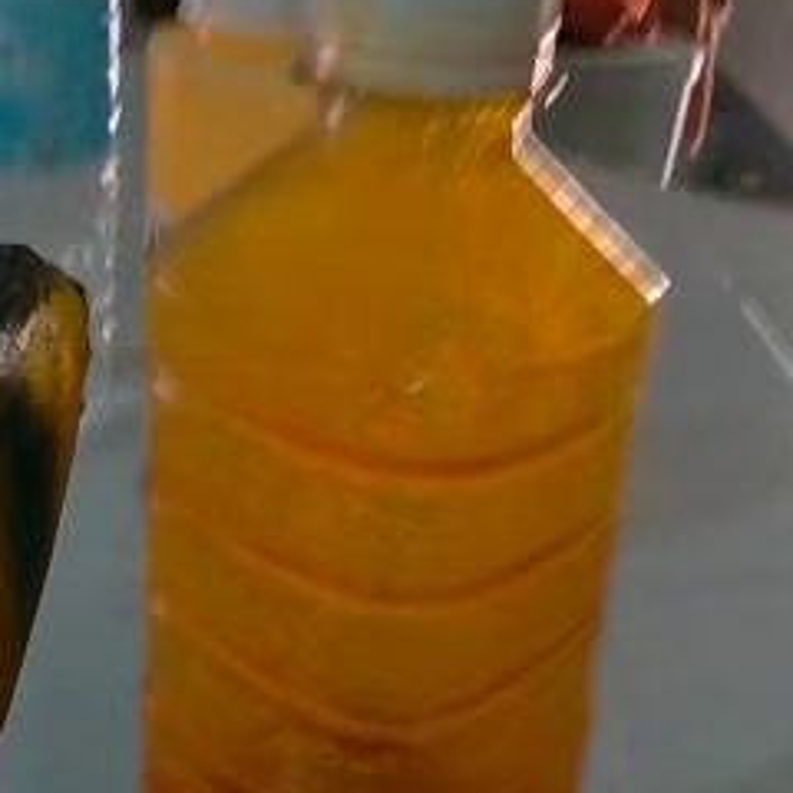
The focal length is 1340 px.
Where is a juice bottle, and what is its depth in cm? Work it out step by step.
Position in the image: (375, 546)
Edges: (149, 469), (628, 475)
Span in the image = sqrt((628 - 149)**2 + (475 - 469)**2) = 479 px
Real span ~ 5.4 cm
Distance = focal length * real span / span in the image = 1340 * 5.4 / 479 = 15.1 cm
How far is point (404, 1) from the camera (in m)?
0.14
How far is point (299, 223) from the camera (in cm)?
14.1
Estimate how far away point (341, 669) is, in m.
0.14
